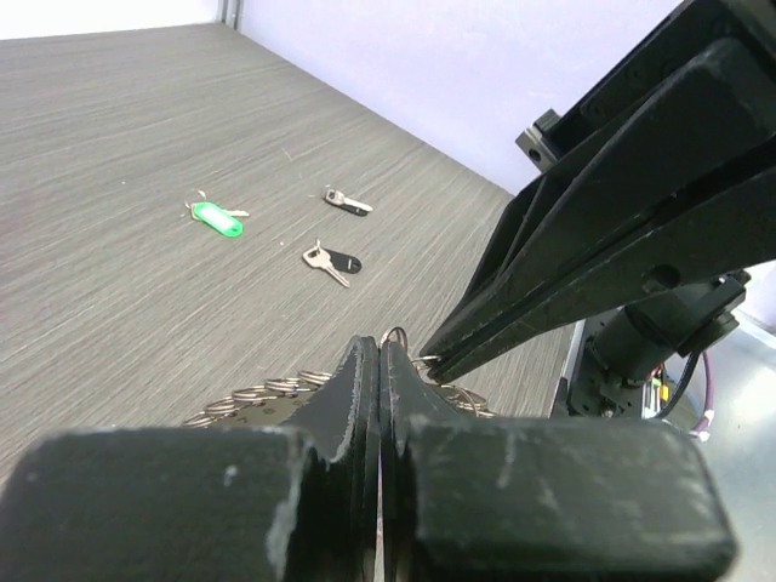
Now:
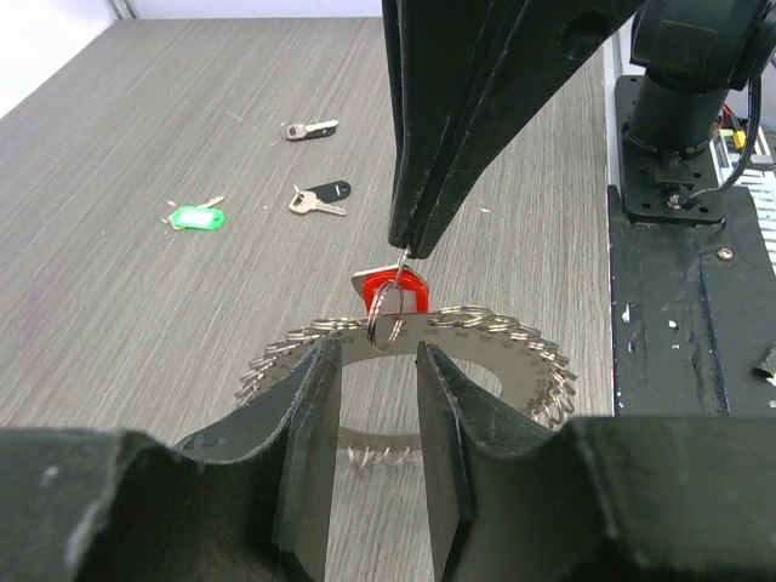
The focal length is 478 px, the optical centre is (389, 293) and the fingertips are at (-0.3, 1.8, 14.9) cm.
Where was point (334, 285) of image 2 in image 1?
[313, 342]
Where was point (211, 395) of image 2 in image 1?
[158, 382]
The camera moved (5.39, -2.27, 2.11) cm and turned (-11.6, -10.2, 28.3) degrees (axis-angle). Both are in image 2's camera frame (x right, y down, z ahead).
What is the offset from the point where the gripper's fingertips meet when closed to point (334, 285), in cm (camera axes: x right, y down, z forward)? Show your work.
Same point in image 1: (313, 342)
Lens distortion: small
Without the rotation = (313, 342) rotated by (11.6, 10.2, -28.3) degrees = (404, 258)
Disparity in x = 404 - 334 = 70 px
Pixels from centre = 404 - 389 = 15 px
Depth = (focal length × move right - pixels from centre × move ahead) / disparity = (478 × 5.39 - 15 × 2.11) / 70 = (2576.42 - 31.65) / 70 = 2544.77 / 70 = 36.4 cm
Right of the camera = (x - centre x) × depth / focal length = (334 - 389) × 36.4 / 478 = -4.2 cm
Down from the camera = (y - centre y) × depth / focal length = (285 - 293) × 36.4 / 478 = -0.6 cm
Offset = (right, down, depth) - fingertips = (-4.2, -0.6, 36.4) - (-0.3, 1.8, 14.9) = (-3.9, -2.4, 21.5) cm
Between the fingers? no
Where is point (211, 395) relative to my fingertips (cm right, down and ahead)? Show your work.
Same point in image 1: (158, 382)
Lens distortion: small
Without the rotation = (158, 382) rotated by (11.6, 10.2, -28.3) degrees = (298, 355)
Disparity in x = 298 - 211 = 87 px
Pixels from centre = 298 - 389 = -91 px
Depth = (focal length × move right - pixels from centre × move ahead) / disparity = (478 × 5.39 - (-91) × 2.11) / 87 = (2576.42 - (-192.01)) / 87 = 2768.43 / 87 = 31.8 cm
Right of the camera = (x - centre x) × depth / focal length = (211 - 389) × 31.8 / 478 = -11.8 cm
Down from the camera = (y - centre y) × depth / focal length = (395 - 293) × 31.8 / 478 = 6.8 cm
Offset = (right, down, depth) - fingertips = (-11.8, 6.8, 31.8) - (-0.3, 1.8, 14.9) = (-11.5, 5.0, 16.9) cm
Between the fingers? no
